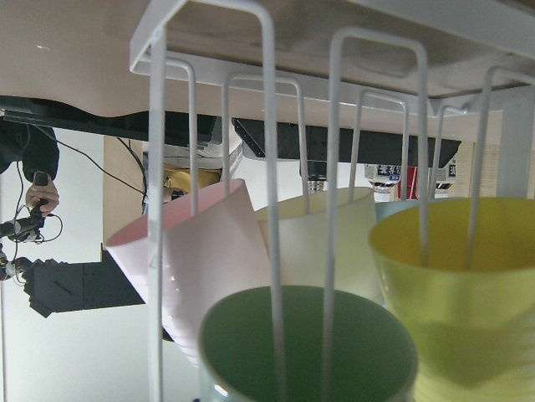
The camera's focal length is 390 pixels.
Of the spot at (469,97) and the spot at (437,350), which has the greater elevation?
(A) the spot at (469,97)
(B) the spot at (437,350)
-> (B)
